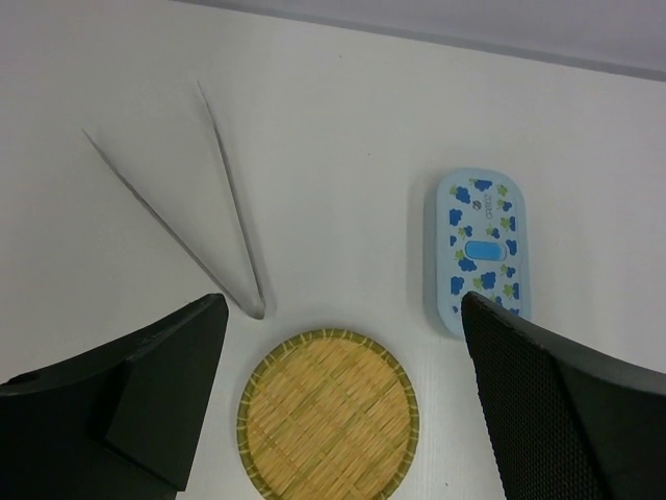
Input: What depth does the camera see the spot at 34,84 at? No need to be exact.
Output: 0.46 meters.
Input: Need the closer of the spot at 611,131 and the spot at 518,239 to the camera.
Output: The spot at 518,239.
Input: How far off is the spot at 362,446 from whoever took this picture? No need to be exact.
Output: 0.40 meters.
